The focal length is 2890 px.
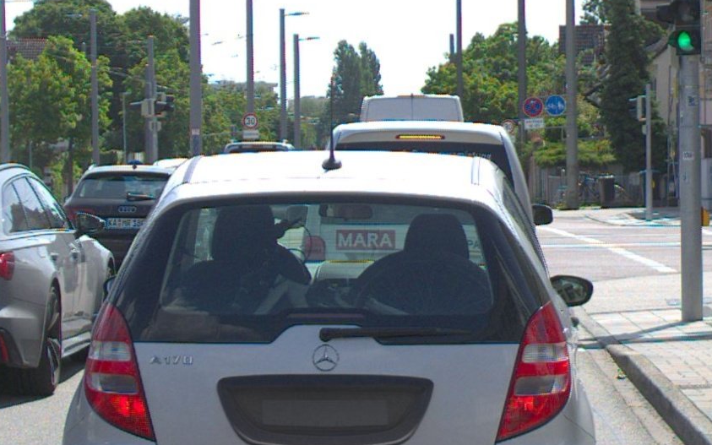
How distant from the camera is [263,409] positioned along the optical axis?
8944 millimetres

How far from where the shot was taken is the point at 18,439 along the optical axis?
1577 cm

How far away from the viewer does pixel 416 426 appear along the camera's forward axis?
9.02 meters

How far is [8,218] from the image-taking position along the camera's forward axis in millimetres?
17664

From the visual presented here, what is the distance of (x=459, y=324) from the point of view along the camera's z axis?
29.4 ft

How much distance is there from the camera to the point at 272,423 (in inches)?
354

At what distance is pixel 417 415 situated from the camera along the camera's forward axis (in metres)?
8.87

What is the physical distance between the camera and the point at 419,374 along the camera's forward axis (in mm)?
8898

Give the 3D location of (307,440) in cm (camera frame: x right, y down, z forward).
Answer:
(-15, 67, 890)

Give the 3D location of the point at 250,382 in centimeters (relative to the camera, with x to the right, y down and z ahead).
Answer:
(-33, 49, 890)

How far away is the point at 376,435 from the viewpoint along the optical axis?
8989 mm
